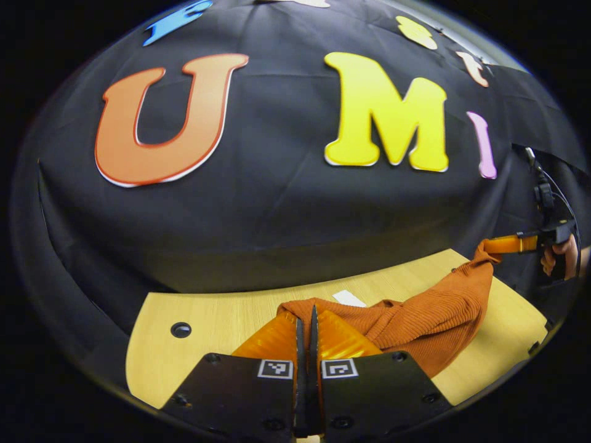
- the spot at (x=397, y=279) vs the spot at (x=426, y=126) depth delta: 5.6 inches
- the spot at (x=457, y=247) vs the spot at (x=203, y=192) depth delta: 10.4 inches
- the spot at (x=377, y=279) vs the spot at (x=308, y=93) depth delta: 7.8 inches
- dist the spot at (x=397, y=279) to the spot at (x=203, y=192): 20.7 inches
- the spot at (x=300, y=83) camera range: 10.8 inches
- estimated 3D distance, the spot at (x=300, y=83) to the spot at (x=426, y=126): 12.0 inches
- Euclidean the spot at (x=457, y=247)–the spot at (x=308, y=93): 30.1 inches
